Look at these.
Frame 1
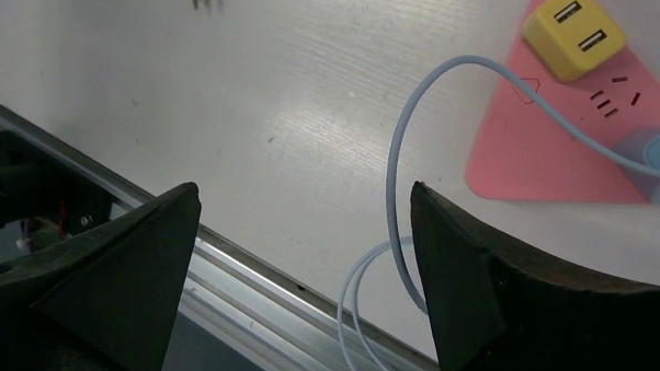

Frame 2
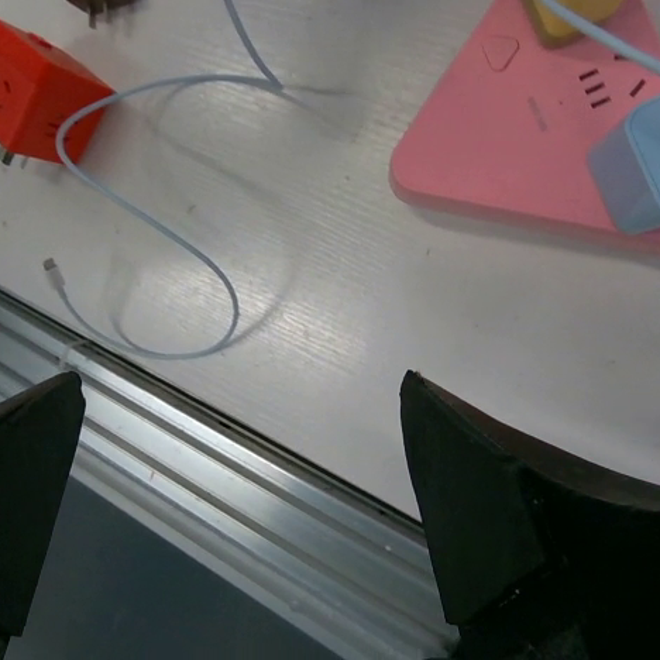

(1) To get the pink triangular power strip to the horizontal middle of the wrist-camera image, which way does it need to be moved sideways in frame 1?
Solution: left
